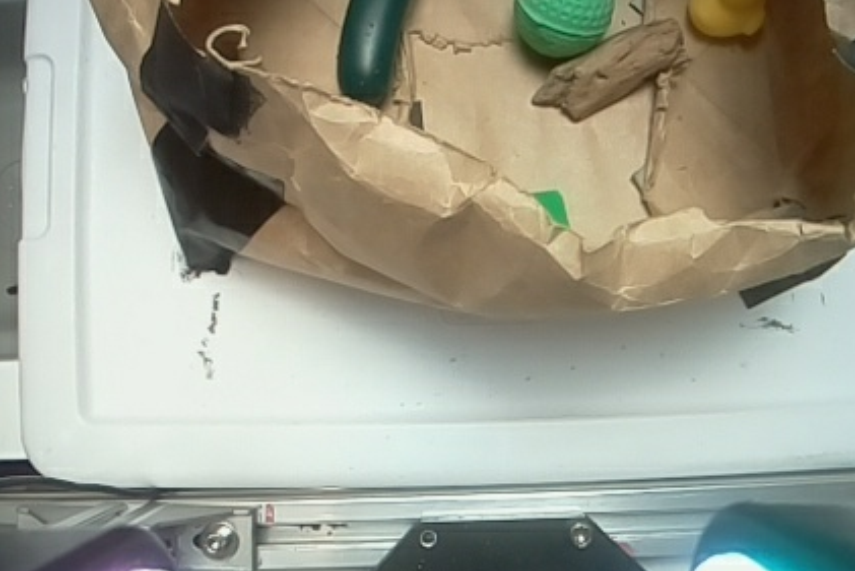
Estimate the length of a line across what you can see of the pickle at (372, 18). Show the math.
Real size: about 2.4 cm
Edges: (346, 11), (403, 26)
Apparent size = sqrt((403 - 346)^2 + (26 - 11)^2) = 59 px
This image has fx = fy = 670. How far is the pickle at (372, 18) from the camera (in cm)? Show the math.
Distance = focal length * real size / apparent size = 670 * 2.4 / 59 = 27.3 cm
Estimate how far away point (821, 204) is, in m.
0.254
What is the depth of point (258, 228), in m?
0.229
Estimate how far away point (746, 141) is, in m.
0.281
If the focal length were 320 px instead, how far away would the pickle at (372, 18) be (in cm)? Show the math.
Distance = focal length * real size / apparent size = 320 * 2.4 / 59 = 13.0 cm
